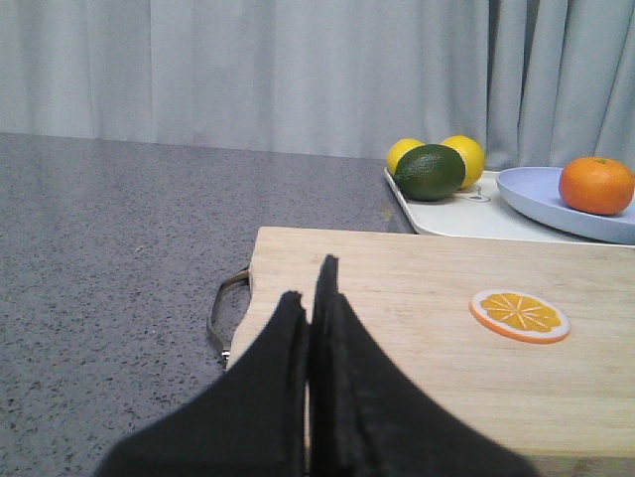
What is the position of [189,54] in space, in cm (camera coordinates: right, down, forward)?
(-18.2, -22.9, 69.0)

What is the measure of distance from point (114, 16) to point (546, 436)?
2.271 ft

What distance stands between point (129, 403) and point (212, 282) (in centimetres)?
12.4

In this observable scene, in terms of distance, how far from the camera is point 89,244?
389 millimetres

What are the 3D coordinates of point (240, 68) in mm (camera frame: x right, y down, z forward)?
(-112, -214, 704)

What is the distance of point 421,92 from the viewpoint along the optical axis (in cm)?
74.0

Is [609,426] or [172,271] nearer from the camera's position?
[609,426]

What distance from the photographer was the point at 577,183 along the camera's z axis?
53.6 cm

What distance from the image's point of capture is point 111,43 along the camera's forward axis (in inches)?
26.63

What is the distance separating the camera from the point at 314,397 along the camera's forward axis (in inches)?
3.81

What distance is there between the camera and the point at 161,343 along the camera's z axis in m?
0.275

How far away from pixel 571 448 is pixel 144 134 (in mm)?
673

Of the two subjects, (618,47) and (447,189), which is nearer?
(447,189)

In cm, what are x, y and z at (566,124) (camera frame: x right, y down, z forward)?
(39.0, -14.4, 77.3)

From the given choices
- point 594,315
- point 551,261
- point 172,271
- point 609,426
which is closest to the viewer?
point 609,426

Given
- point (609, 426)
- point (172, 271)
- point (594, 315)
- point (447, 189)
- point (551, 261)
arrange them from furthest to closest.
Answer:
point (447, 189) → point (551, 261) → point (172, 271) → point (594, 315) → point (609, 426)

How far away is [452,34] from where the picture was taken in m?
0.712

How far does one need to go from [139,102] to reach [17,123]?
0.582 feet

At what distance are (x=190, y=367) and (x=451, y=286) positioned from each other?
17.9 cm

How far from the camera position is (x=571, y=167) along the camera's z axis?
1.808ft

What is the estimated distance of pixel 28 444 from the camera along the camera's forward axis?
0.663ft

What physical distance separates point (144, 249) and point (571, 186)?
450mm
